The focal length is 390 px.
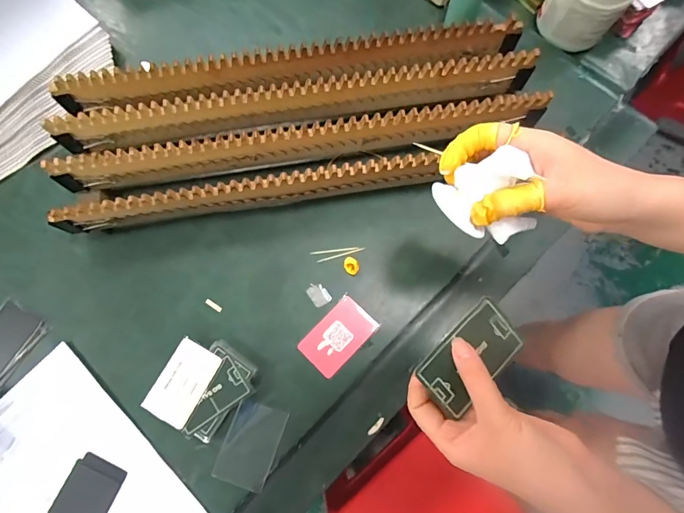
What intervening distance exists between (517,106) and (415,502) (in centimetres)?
66.8

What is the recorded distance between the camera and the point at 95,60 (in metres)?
0.534

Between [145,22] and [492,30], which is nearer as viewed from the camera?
[492,30]

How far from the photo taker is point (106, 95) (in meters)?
0.484

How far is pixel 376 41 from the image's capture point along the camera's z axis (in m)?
0.475

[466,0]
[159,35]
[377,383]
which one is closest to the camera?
[377,383]

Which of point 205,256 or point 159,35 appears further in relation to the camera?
point 159,35

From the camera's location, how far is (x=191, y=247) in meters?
0.499

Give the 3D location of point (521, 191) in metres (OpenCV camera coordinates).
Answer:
(0.121, -0.043, 0.263)

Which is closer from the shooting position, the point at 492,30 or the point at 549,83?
the point at 492,30

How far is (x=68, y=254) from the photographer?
48.7cm

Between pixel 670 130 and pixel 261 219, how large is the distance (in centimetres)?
144.8

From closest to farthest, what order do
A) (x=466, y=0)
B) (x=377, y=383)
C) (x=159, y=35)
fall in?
(x=377, y=383) → (x=466, y=0) → (x=159, y=35)

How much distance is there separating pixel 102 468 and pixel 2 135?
438 millimetres

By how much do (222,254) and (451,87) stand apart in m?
0.354

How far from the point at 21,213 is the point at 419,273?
0.511 metres

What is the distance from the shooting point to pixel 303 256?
0.484 metres

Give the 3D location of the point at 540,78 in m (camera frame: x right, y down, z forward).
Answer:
(0.268, -0.240, 0.530)

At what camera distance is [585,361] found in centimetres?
66.5

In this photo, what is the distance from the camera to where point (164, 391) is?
43.4cm

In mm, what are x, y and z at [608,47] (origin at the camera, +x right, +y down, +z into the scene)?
(390, -307, 575)

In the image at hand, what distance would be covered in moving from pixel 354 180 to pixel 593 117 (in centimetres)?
34.1

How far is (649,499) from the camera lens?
24.6cm
